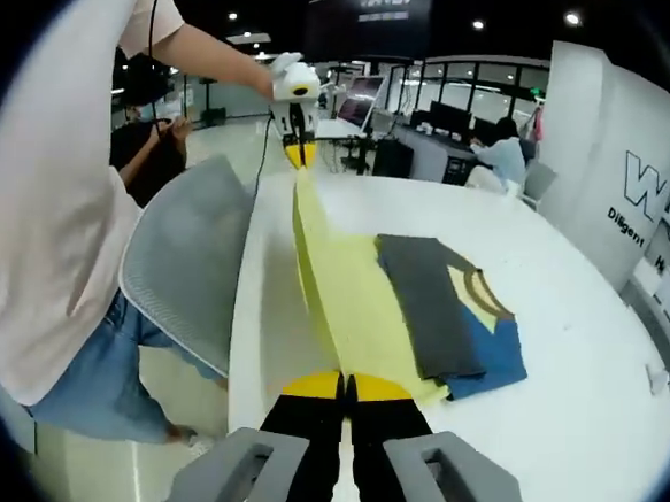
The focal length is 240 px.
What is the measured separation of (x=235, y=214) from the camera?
0.475m

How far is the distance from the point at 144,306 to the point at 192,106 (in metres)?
7.790

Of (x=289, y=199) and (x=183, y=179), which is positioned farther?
(x=289, y=199)

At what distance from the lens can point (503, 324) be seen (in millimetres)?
323

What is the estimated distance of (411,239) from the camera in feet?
1.610

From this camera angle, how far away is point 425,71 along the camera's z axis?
173.21 inches

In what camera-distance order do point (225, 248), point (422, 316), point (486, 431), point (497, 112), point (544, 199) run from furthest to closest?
point (497, 112) → point (544, 199) → point (225, 248) → point (422, 316) → point (486, 431)

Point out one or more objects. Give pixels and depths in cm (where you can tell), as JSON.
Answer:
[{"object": "table", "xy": [582, 353]}, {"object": "mesh chair", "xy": [191, 262]}, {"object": "garment", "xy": [357, 307], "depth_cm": 32.7}]

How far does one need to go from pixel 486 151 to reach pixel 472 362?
2.204 meters

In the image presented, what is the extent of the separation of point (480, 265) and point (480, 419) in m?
0.337

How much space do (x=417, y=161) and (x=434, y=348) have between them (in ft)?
8.477

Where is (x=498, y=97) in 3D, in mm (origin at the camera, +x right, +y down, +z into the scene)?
(2632, -2582, 2725)

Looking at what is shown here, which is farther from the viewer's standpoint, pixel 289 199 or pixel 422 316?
pixel 289 199

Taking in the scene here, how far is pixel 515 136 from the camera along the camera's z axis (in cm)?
154.4

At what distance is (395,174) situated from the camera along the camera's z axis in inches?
108.39

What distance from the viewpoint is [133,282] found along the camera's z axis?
17.4 centimetres

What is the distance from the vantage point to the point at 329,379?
9.6 cm

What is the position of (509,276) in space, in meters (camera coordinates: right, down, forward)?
(0.387, 0.052, 0.439)
